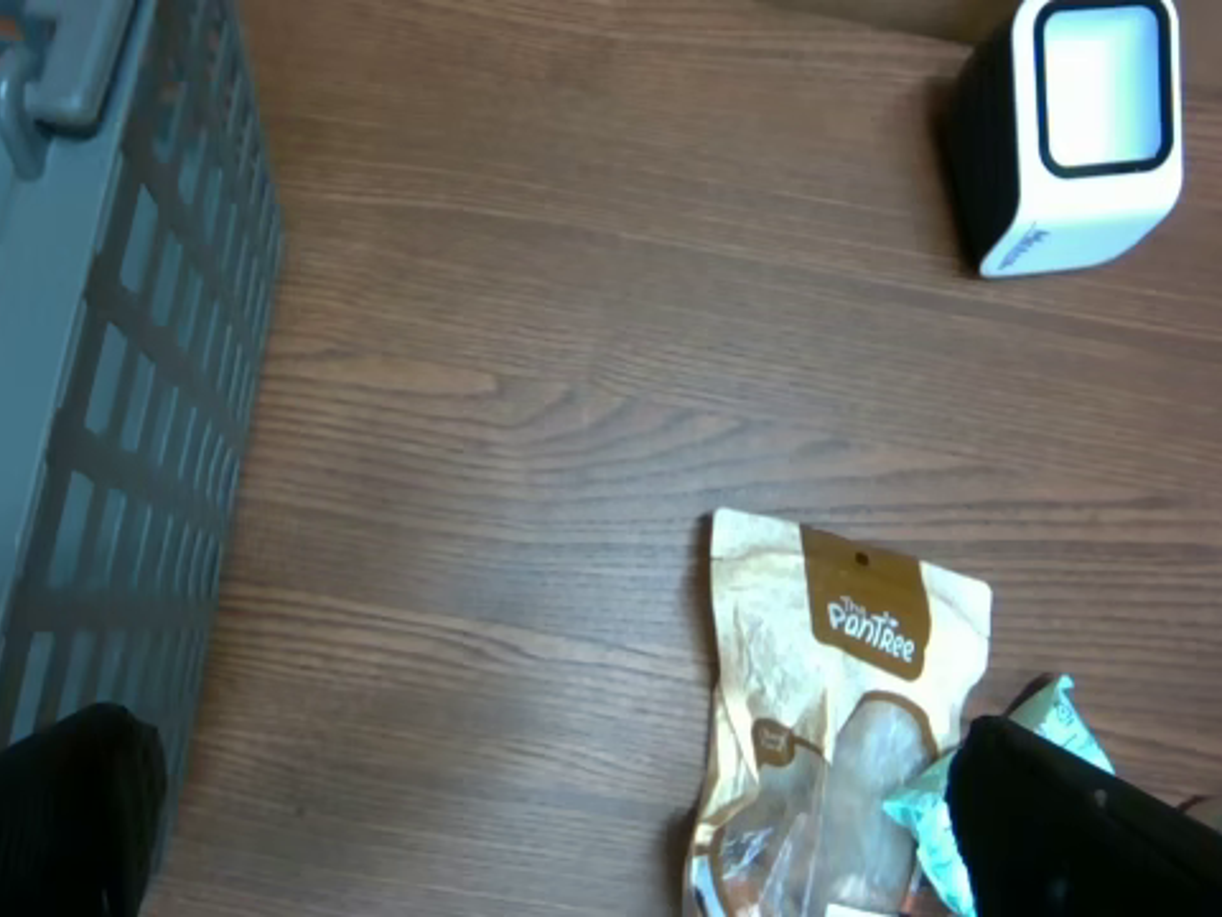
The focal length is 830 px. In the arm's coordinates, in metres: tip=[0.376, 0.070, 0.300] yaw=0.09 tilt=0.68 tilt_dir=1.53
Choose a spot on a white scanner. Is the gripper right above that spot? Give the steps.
White scanner: at (1078, 128)
Spot straight below the gripper: (479, 673)
Gap right in the image: about 0.283 m
Gap up in the image: about 0.260 m
Image right, in the arm's axes = (cos(yaw), sin(yaw)) = (cos(0.09), sin(0.09)) = (0.996, 0.090)
Image up, in the arm's axes = (-sin(yaw), cos(yaw)) = (-0.090, 0.996)
Move = gap right * image right + gap up * image up = 0.283 * (0.996, 0.090) + 0.260 * (-0.090, 0.996) = (0.258, 0.284) m
Target = tip + move = (0.376, 0.070) + (0.258, 0.284) = (0.634, 0.354) m
Length of the move = sqrt(0.258^2 + 0.284^2) = 0.384 m
Lined up (within 0.02 m)? 0.384 >= 0.02, so no
